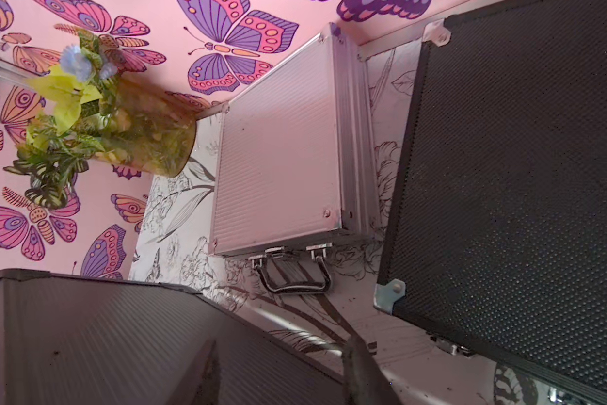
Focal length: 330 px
the wide black silver-latched case at (578, 162) horizontal side vs hand: right
tool tip to the wide black silver-latched case at (578, 162) along axis (cm): 8.7
the small silver aluminium case at (276, 153) left/right from fingers (cm): 0.7 to the left
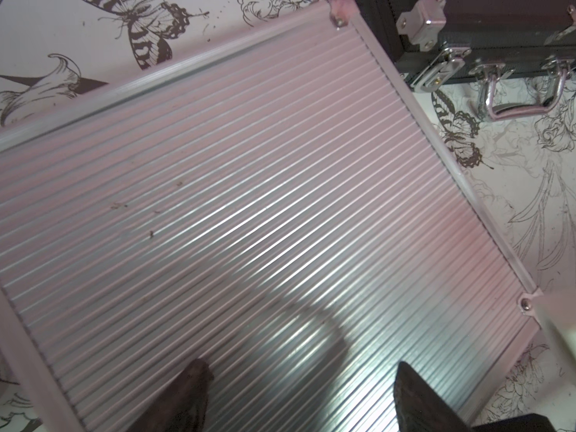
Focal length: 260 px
the small silver case at (223, 201) horizontal side vs hand: left
tool tip to the small silver case at (223, 201) along axis (cm): 5.1
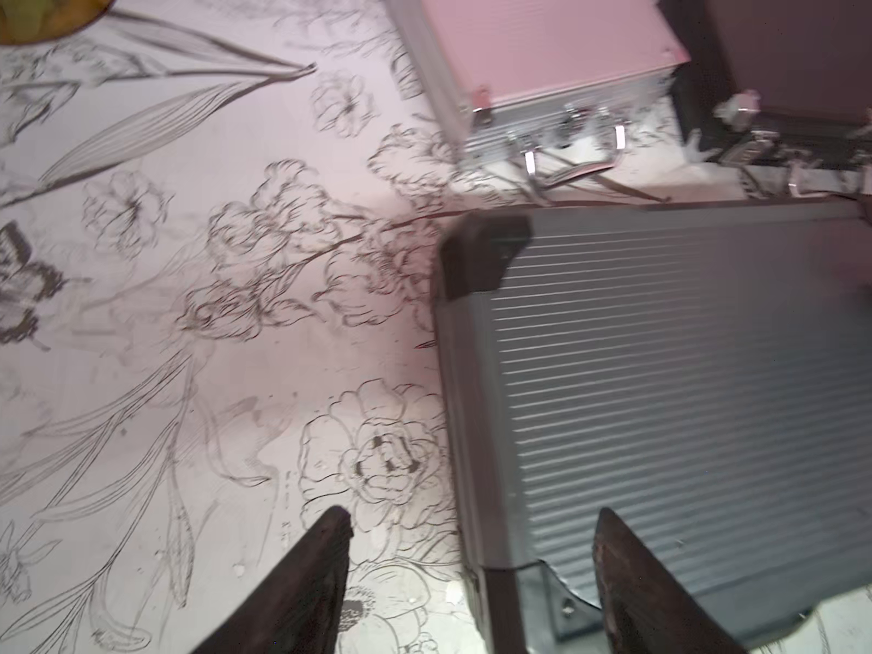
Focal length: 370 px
the ribbed lid at (731, 397) horizontal side vs hand: right
tool tip to the ribbed lid at (731, 397) along axis (cm): 9.1
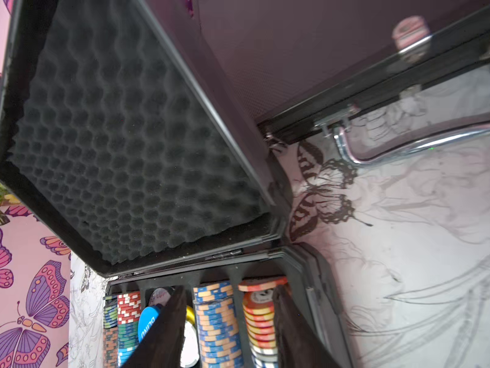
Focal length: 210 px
the shiny metal handle at (417, 149) horizontal side vs hand: right
tool tip to the shiny metal handle at (417, 149) along axis (cm): 7.0
